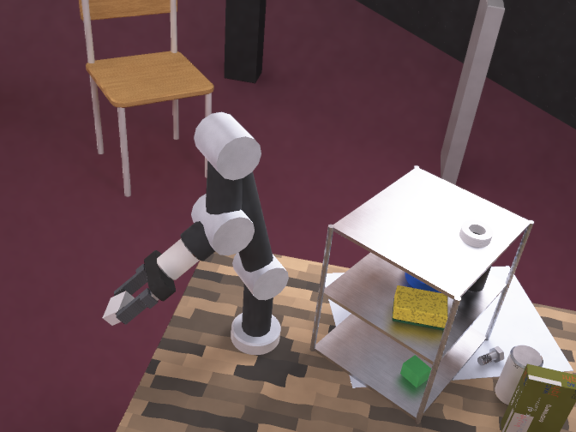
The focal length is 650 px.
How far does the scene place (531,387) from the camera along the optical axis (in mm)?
1156

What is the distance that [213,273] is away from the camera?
1.569 meters

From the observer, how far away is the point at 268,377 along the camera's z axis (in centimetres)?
132.9

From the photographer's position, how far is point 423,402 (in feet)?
4.005

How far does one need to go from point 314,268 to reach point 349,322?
20.3 cm

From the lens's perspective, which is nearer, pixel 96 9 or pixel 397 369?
pixel 397 369

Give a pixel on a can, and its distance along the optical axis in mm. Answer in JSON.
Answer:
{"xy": [515, 370], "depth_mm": 1258}

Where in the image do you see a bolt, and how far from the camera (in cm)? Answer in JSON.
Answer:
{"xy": [491, 357], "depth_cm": 138.6}

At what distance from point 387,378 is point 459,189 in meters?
0.424

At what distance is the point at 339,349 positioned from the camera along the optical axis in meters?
1.392

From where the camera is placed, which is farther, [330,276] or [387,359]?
[330,276]

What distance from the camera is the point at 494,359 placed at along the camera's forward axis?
1.389m

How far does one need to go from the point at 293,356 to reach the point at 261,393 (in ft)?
0.398

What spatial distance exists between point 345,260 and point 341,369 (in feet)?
4.226

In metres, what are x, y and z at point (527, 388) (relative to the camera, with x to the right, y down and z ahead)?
(0.438, 0.316, 1.160)

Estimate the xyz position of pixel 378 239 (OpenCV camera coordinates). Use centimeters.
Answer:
(16.6, 4.3, 117.5)

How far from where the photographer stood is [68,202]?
109.95 inches

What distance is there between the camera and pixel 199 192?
2.932 m

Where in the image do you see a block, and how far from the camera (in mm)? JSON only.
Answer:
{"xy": [117, 307], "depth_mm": 1139}

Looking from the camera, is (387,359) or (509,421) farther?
(387,359)
